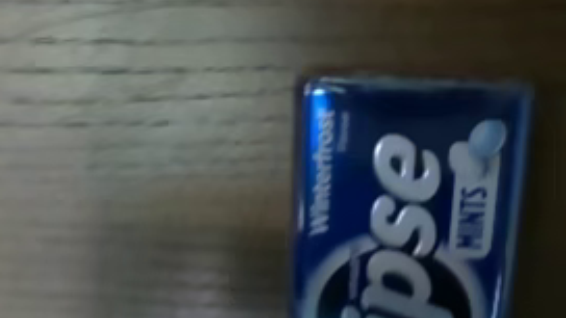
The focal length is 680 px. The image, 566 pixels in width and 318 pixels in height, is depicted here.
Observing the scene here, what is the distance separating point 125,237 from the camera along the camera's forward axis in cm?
14.0

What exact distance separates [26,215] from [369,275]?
0.072 m

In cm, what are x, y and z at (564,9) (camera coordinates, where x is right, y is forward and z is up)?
(5.4, 13.0, 2.9)

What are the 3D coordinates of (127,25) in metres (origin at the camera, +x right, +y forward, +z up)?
(-0.030, 0.134, 0.026)

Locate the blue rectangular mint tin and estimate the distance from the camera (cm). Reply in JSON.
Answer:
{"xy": [410, 310], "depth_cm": 11.8}

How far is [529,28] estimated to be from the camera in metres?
0.131

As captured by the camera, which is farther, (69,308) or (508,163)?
(69,308)

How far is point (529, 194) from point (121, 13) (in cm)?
8.8

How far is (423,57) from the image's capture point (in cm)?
13.3

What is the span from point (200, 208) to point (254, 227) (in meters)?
0.012

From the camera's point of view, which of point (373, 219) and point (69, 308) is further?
point (69, 308)

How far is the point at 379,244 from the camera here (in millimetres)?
117

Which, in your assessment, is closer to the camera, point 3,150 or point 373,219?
point 373,219

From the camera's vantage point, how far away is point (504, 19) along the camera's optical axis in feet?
0.429

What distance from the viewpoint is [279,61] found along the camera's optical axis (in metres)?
0.133

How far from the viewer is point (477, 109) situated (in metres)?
0.112

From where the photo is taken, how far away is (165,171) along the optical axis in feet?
0.452

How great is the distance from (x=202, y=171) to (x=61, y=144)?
0.029 metres
